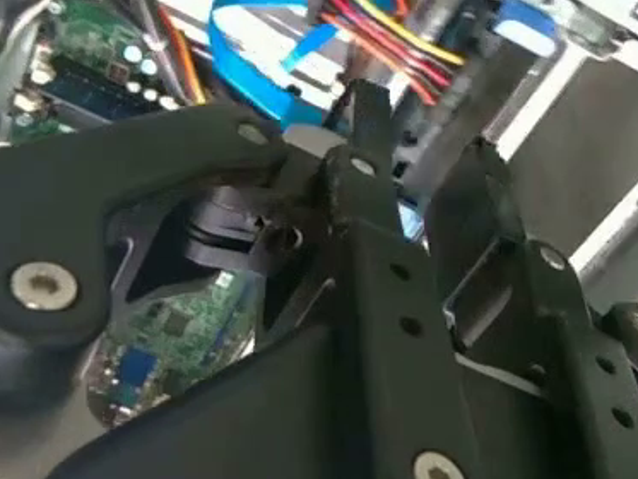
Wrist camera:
the depth at the spot at pixel (633, 459)? A rough figure will do.
=> 8 cm, roughly.
Estimate the distance between the camera and the spot at pixel (551, 224). A rough figure will do.
=> Roughly 29 cm.
Can you tell if the spot at pixel (163, 334) is more than 80 cm away from the camera?
=> No
